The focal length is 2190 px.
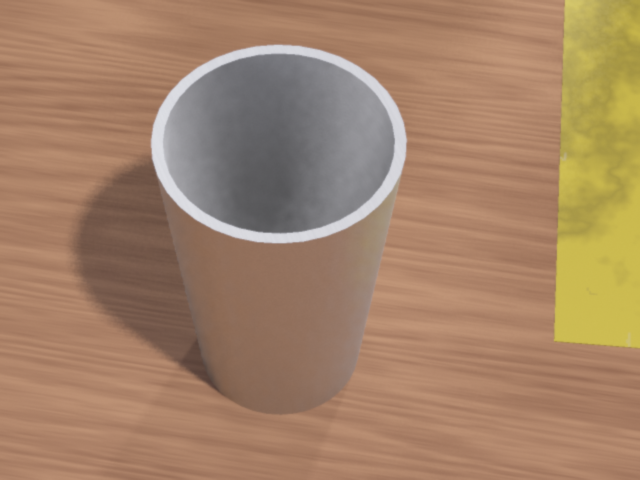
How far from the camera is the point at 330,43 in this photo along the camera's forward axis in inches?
28.59

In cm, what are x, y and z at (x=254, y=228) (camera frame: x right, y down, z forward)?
(-1.9, -0.3, 64.2)

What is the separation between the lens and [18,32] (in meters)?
0.728

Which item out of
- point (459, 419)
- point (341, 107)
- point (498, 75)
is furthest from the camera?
point (498, 75)

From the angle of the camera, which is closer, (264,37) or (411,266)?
(411,266)

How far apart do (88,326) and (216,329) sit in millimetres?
65

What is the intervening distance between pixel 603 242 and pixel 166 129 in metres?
0.165

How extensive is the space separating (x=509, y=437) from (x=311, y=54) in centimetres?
13.0

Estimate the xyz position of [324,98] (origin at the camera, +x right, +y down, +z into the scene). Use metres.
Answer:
(0.001, -0.039, 0.602)

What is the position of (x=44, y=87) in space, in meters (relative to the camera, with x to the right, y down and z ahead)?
(-0.090, -0.050, 0.713)

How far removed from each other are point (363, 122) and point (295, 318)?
0.057 m

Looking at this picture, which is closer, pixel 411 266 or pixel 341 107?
pixel 341 107

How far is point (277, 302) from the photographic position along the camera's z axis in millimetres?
582

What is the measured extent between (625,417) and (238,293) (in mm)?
132

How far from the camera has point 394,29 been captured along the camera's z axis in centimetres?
73.0

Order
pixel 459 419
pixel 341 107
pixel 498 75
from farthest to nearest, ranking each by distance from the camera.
1. pixel 498 75
2. pixel 459 419
3. pixel 341 107

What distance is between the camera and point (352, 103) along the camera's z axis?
596 millimetres

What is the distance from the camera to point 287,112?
0.609m

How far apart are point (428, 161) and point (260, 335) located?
122 millimetres

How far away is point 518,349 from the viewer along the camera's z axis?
25.76 inches

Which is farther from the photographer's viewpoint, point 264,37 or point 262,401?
point 264,37

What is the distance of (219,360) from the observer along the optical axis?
624mm

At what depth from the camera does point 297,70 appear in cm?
59.7
